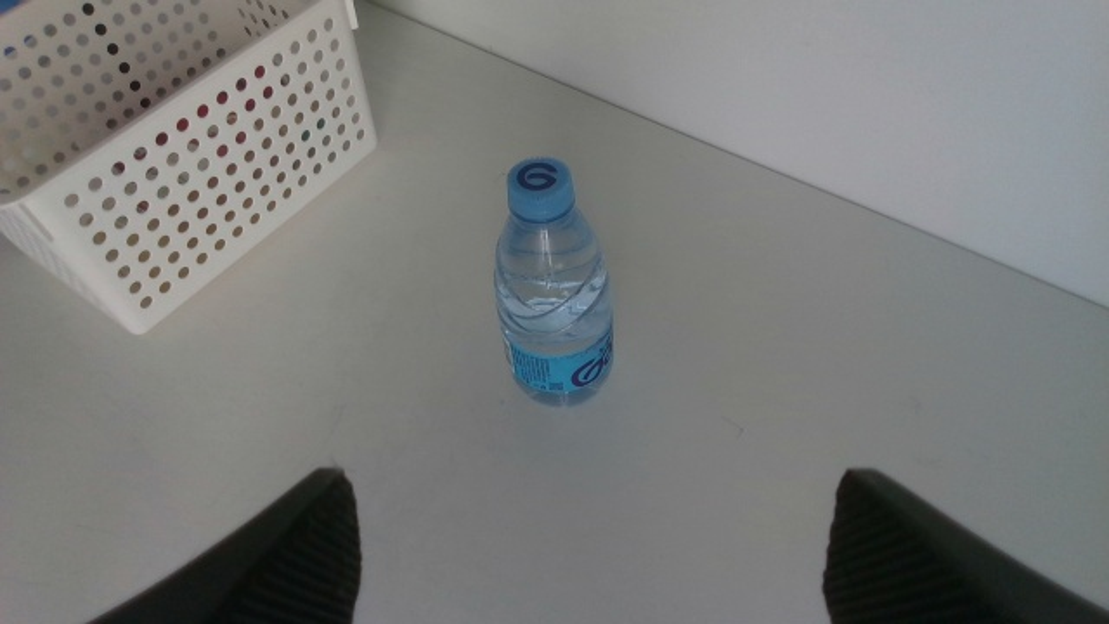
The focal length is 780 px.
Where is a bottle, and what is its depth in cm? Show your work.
Position in the image: (551, 274)
Edges: (496, 289), (606, 273)
Size in pixels = sqrt((606 - 496)**2 + (289 - 273)**2) = 111 px
Real size ~ 6.0 cm
Depth = focal length * real size / size in pixels = 780 * 6.0 / 111 = 42.2 cm
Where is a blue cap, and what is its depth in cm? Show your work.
Position in the image: (541, 182)
Edges: (508, 190), (572, 190)
Size in pixels = 572 - 508 = 64 px
Real size ~ 3.1 cm
Depth = focal length * real size / size in pixels = 780 * 3.1 / 64 = 37.8 cm
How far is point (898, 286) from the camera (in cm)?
52.7
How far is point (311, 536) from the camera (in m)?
0.10
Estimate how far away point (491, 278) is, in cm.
55.9
